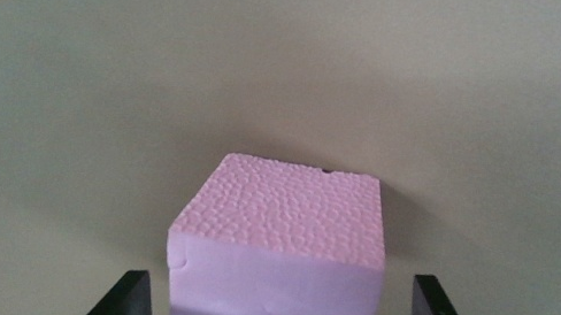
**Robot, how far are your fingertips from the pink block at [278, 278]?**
approximately 5.1 centimetres

